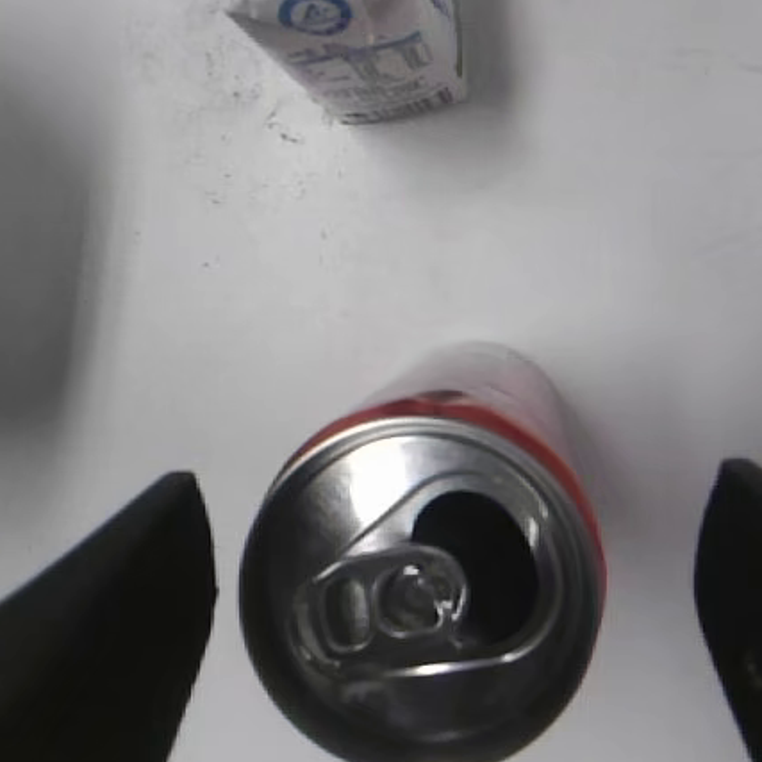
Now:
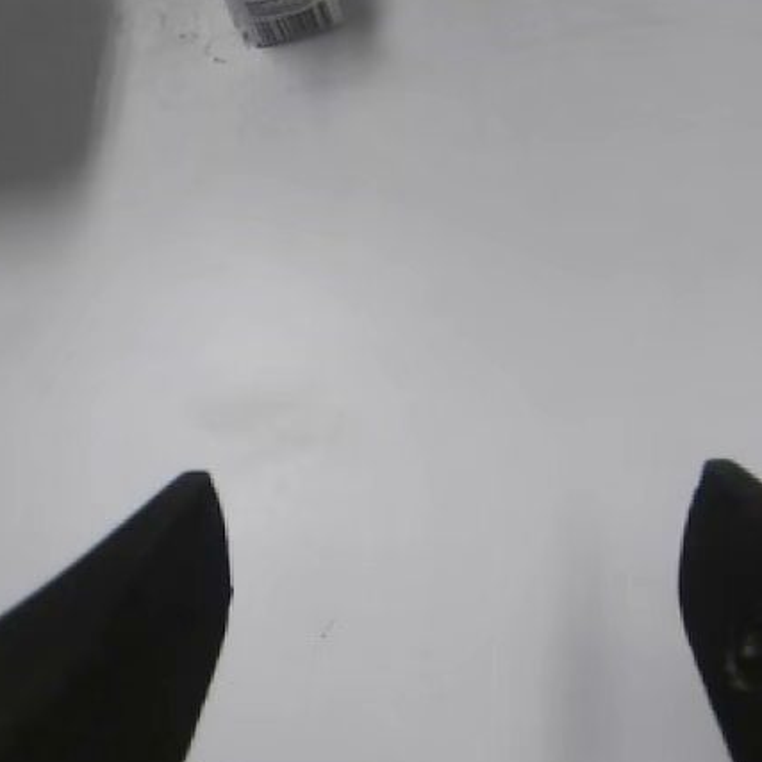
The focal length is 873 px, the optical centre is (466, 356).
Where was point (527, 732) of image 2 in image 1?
out of view
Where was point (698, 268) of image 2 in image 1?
out of view
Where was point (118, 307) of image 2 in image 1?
hidden
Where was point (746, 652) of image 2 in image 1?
on the gripper
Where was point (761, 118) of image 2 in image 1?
out of view
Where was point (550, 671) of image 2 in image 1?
out of view
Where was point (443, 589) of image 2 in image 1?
out of view
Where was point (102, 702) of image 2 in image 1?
on the gripper
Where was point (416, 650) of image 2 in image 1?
out of view
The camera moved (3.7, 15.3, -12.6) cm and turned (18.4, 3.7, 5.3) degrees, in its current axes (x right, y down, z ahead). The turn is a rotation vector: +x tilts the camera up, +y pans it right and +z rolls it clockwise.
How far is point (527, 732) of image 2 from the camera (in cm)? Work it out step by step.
Match in image 1: out of view, so can't triangulate
Estimated depth ≈ 31.3 cm
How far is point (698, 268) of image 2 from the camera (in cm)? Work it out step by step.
Match in image 1: out of view, so can't triangulate
Estimated depth ≈ 36.5 cm
